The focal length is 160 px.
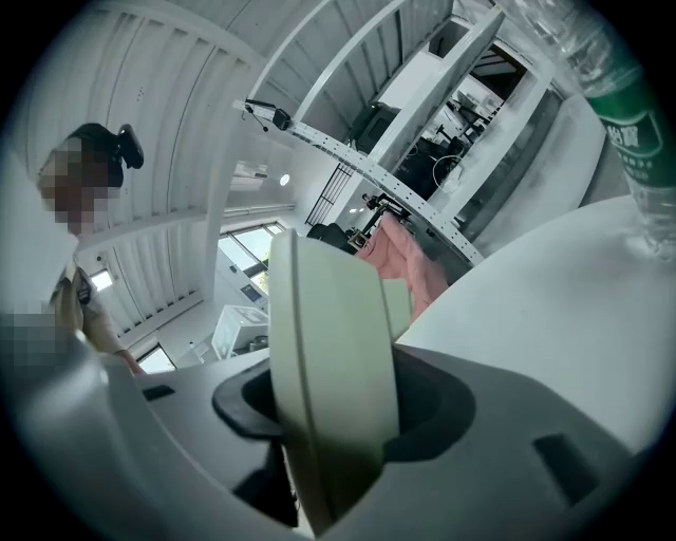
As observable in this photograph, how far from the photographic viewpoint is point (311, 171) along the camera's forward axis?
246.35 inches

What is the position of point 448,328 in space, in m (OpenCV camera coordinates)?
(0.157, 0.094, 0.194)

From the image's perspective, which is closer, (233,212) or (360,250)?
(360,250)

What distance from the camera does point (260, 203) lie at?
5.747m

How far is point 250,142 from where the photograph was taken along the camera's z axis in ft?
11.252

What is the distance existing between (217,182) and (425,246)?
2.494 meters

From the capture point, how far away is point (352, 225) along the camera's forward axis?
7122 mm

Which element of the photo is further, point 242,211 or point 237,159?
point 242,211

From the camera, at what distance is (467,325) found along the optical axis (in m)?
0.166

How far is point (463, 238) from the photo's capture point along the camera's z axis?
54.5 cm

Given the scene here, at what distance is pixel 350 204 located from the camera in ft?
22.015

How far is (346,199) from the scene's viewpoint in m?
6.708

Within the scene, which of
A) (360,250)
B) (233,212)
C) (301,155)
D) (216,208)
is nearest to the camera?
(360,250)

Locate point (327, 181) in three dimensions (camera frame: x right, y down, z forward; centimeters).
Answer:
(-51.9, -357.2, 646.5)

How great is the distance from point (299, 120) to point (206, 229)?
2.081m

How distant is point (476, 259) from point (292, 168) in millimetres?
7544

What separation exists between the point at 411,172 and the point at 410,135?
913 millimetres

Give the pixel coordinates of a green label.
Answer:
(625, 127)
